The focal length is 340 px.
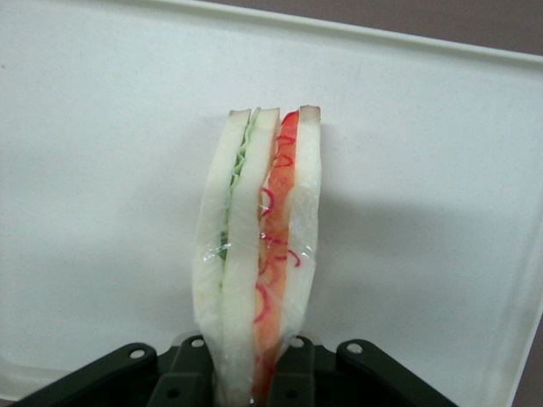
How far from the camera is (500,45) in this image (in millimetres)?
198

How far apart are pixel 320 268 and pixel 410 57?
5.56 inches

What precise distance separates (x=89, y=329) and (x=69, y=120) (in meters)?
0.141

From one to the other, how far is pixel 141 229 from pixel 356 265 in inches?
5.63

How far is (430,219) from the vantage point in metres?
0.217

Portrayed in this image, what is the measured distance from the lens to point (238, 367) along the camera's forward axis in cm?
11.4

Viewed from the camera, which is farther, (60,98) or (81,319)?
(81,319)

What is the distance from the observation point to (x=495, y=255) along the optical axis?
0.728ft

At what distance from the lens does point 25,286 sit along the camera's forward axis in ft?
0.751

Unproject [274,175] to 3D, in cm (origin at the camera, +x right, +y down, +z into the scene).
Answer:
(0.1, -1.2, 14.7)

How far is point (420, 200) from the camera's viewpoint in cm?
21.5

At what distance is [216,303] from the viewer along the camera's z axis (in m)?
0.124

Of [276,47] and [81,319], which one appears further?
[81,319]

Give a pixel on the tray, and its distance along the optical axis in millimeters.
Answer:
(99,169), 214 millimeters

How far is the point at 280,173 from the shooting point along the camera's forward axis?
14.8 centimetres

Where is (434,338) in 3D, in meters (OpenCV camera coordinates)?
(0.114, 0.095, 0.233)

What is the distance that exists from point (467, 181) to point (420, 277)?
0.069 metres

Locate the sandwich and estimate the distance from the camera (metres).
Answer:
(259, 256), 0.128 metres
